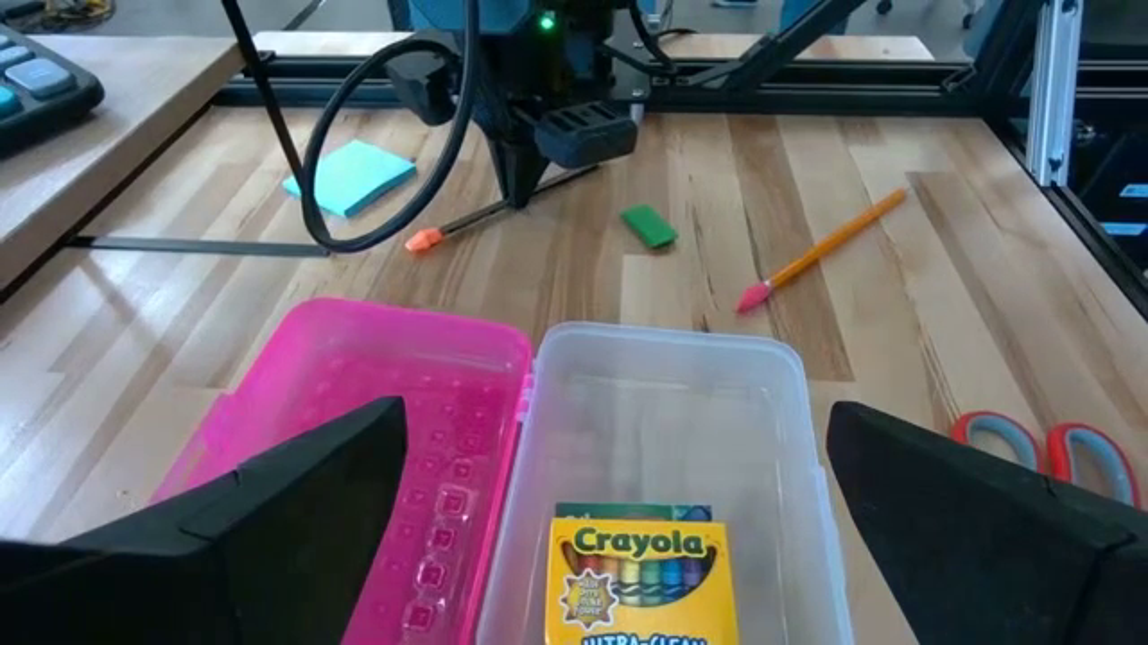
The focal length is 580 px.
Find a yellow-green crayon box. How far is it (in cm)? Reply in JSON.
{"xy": [639, 579], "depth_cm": 21.5}
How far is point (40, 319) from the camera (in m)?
0.36
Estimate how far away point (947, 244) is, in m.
0.39
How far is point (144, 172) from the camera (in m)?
0.48
